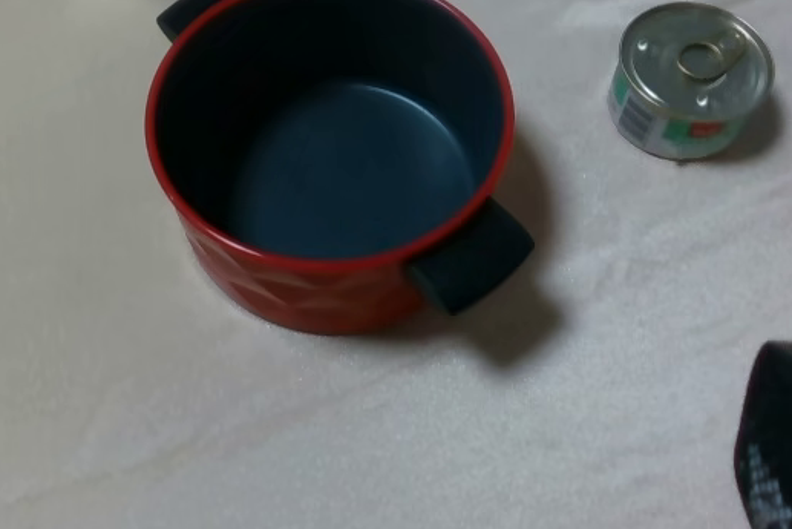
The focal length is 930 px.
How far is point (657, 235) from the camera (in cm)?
40.6
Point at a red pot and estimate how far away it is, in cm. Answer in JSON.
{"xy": [330, 128], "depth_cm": 43.8}
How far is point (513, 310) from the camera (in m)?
0.390
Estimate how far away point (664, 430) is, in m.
0.362
